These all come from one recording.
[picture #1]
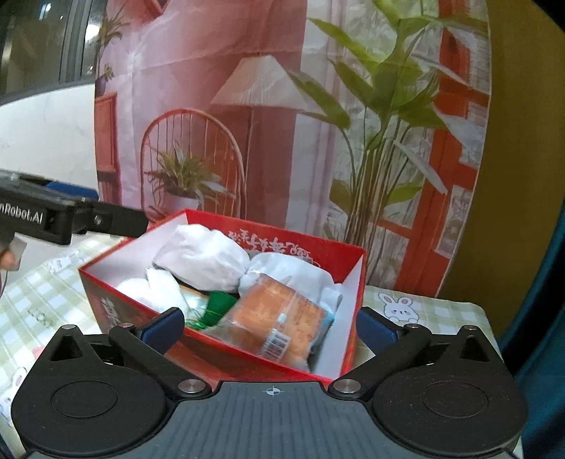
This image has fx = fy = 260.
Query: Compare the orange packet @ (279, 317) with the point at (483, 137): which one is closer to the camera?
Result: The orange packet @ (279, 317)
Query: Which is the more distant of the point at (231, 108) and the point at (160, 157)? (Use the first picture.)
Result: The point at (160, 157)
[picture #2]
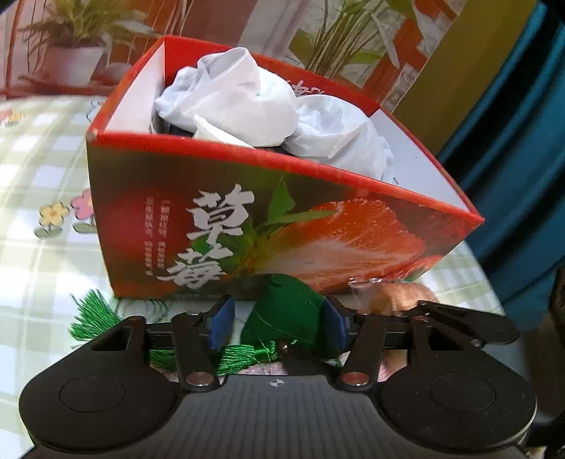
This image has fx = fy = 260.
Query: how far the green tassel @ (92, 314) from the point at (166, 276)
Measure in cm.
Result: ~5.3 cm
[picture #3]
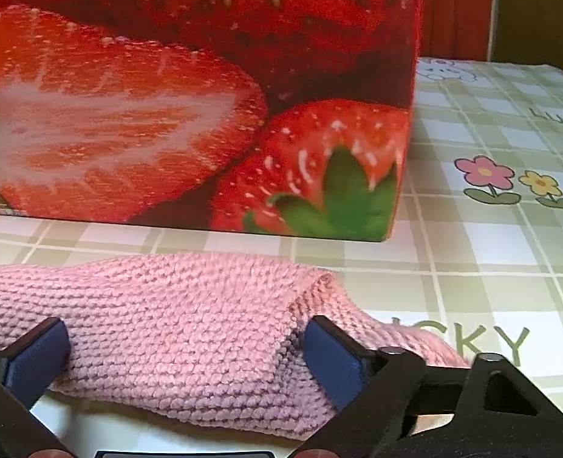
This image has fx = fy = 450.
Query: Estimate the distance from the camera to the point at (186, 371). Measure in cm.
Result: ~11.9 cm
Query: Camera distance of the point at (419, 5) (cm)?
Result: ~15.2 cm
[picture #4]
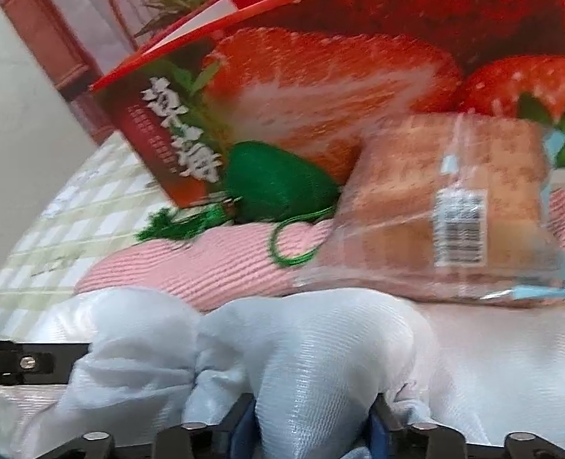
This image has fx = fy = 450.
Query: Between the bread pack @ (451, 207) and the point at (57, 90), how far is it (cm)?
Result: ~118.9 cm
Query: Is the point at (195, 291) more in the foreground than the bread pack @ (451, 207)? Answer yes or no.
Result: No
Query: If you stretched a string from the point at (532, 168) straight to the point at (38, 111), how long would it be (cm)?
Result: ~131.7 cm
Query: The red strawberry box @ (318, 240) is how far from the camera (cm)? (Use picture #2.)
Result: ~13.6 cm
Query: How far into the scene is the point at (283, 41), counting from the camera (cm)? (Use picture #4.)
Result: ~23.8 cm
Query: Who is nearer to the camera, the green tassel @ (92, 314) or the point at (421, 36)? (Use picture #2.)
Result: The green tassel @ (92, 314)
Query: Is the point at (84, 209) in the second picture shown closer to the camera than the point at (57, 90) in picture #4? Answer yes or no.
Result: Yes
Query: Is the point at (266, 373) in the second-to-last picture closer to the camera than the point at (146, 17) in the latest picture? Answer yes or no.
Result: Yes
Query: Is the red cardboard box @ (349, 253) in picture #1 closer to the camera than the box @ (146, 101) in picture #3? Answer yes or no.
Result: No
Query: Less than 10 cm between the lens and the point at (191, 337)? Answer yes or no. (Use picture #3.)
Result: No
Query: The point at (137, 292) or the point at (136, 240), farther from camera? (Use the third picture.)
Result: The point at (136, 240)
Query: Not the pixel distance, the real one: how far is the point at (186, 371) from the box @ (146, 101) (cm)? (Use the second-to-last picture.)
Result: ~11.9 cm
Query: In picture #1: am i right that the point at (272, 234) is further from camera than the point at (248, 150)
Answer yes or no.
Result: No
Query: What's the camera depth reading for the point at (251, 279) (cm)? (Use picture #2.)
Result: ~15.1 cm
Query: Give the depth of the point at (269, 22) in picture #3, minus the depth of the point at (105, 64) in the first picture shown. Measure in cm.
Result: -53.2 cm
